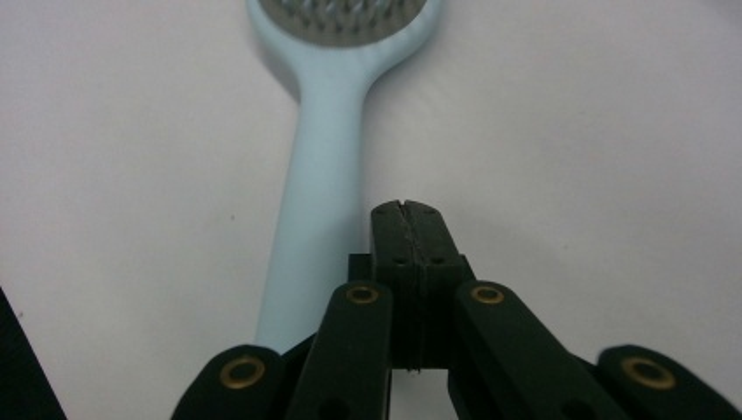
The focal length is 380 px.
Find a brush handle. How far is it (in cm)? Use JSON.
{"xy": [317, 231], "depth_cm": 10.0}
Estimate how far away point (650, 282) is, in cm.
12.0
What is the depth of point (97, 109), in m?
0.146
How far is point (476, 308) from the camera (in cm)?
6.6
